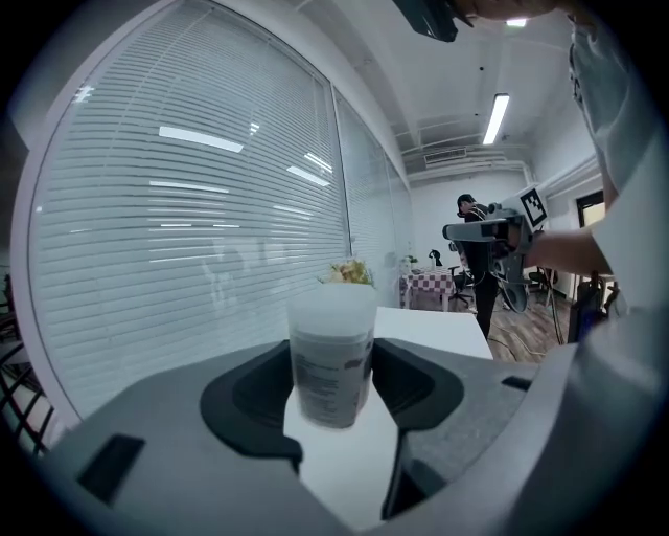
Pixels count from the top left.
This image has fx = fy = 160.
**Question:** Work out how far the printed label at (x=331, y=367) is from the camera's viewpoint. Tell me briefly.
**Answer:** Looks like 6.7 cm.

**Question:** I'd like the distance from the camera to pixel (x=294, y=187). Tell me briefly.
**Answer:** Somewhere near 53.6 cm.

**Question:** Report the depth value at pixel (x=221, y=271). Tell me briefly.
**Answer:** 33.5 cm from the camera.

